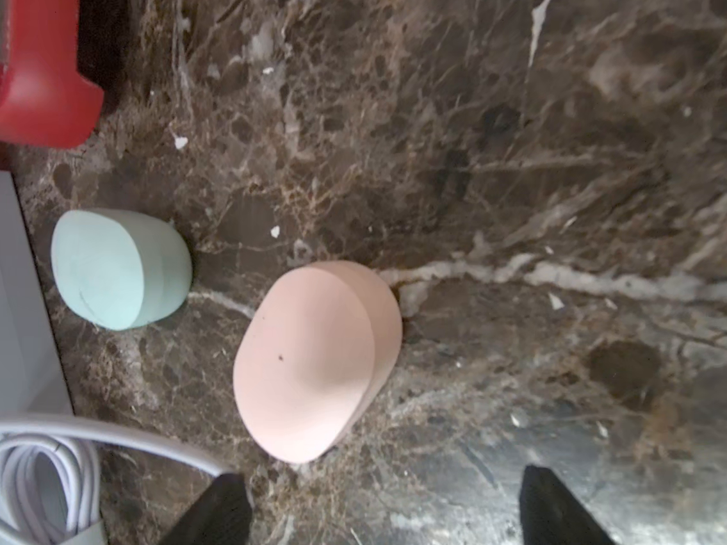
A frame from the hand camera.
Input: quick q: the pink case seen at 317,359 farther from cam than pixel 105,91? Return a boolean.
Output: false
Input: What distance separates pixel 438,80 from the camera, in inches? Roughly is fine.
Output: around 5 inches
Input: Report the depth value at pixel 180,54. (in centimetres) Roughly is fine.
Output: around 17 centimetres
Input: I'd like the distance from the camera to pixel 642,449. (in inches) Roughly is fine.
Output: around 4 inches
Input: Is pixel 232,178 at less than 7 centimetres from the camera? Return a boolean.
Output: false
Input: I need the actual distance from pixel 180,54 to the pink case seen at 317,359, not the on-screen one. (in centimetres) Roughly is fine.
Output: around 13 centimetres
